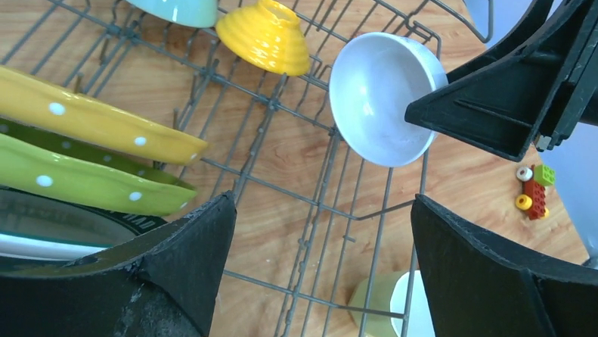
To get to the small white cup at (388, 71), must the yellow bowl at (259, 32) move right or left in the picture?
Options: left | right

right

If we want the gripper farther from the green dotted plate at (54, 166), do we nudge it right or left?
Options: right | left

right

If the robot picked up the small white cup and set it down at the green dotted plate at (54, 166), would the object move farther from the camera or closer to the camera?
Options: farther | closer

closer

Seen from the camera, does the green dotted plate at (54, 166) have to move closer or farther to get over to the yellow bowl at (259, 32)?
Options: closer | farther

farther

